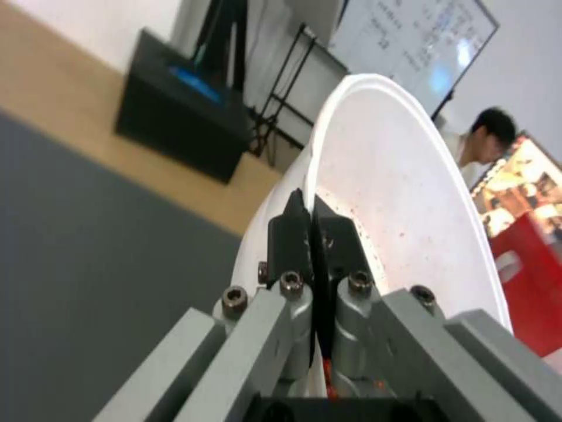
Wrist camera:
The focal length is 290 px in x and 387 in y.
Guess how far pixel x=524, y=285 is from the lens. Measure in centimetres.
About 36 centimetres from the camera.
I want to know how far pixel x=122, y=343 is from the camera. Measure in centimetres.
It's 28 centimetres away.
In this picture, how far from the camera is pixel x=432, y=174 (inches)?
Its depth is about 9 inches.
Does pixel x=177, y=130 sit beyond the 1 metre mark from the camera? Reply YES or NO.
NO
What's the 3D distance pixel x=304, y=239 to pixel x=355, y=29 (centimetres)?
roughly 270 centimetres
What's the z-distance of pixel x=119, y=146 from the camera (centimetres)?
I'd estimate 43 centimetres.
